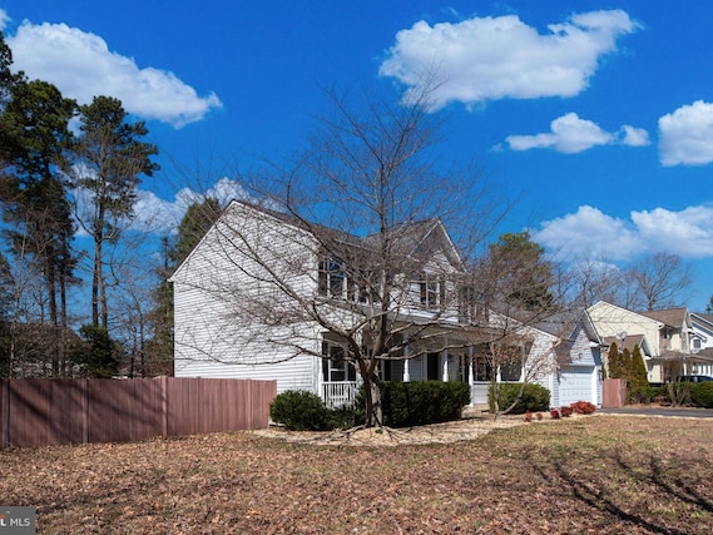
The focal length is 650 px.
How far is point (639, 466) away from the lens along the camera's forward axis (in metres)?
11.0

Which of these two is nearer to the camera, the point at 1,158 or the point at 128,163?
the point at 1,158

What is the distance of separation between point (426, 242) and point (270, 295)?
3735mm

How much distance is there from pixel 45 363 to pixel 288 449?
443 inches

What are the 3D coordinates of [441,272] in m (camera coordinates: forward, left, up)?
(14.32, -1.88, -0.11)

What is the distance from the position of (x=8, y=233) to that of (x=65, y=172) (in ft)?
12.2

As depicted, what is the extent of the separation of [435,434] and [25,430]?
31.2ft

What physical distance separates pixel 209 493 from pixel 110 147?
78.6 feet

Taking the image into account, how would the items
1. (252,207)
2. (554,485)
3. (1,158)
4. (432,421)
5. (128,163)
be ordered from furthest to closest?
1. (128,163)
2. (1,158)
3. (432,421)
4. (252,207)
5. (554,485)

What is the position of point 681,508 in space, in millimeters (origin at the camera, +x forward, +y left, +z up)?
(8067, -4025, -2984)

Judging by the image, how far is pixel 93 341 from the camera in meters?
21.0

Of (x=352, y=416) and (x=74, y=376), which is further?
(x=74, y=376)

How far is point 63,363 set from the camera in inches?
833

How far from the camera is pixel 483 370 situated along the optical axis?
2765 centimetres

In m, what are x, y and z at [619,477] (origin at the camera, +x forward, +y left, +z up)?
(9.92, -4.02, -3.21)

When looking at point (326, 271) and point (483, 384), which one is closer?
point (326, 271)

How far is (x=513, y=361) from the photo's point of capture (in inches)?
955

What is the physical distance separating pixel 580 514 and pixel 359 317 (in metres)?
8.61

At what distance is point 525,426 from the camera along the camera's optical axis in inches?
745

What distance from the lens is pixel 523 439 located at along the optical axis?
50.0 ft

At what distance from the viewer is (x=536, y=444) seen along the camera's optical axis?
14.1 metres

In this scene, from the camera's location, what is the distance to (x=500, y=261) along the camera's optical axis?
48.0ft

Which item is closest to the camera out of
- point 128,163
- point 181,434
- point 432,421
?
point 181,434
